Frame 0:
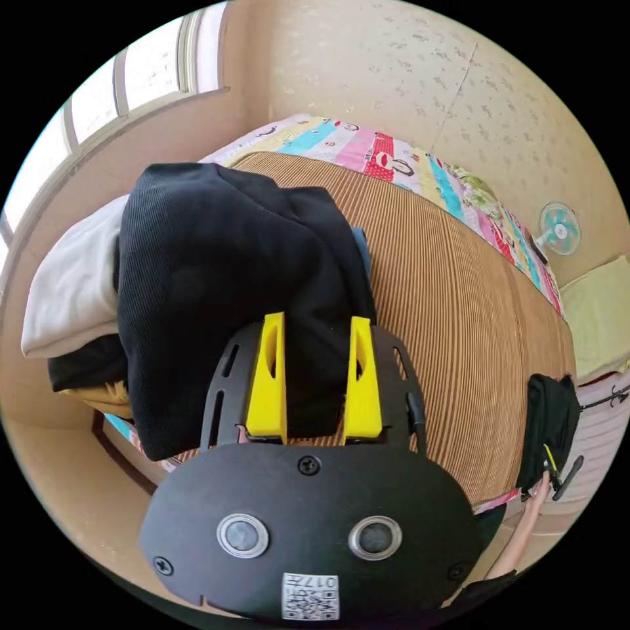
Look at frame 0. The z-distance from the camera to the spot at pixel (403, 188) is 44.6 cm.
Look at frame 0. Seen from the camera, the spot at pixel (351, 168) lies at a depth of 44.7 cm.
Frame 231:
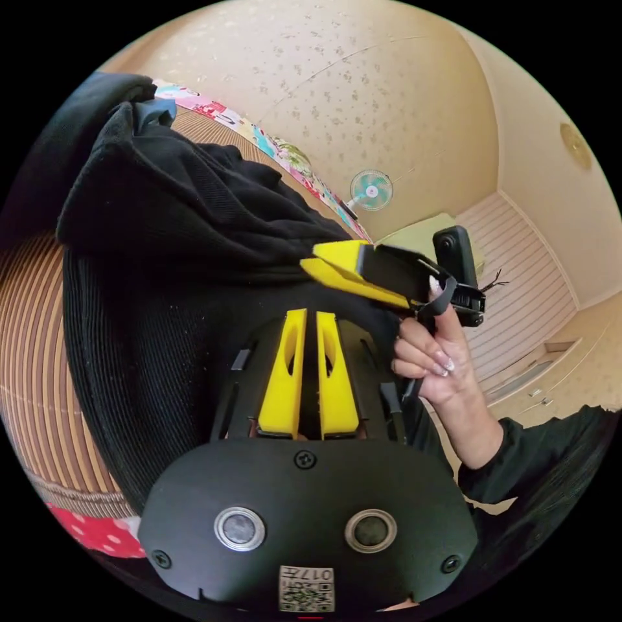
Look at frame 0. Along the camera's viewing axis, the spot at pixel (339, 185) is 40.0 cm out.
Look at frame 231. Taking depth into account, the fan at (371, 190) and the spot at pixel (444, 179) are 99.9 cm apart.
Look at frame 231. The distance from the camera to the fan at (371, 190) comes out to 110.0 cm.
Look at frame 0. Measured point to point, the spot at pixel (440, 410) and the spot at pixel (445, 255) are 34.9 cm apart.
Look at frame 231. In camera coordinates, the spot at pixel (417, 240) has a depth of 170.3 cm.
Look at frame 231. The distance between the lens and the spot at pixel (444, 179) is 121.9 cm.
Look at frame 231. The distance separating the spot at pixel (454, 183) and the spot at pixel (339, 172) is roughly 129.8 cm.
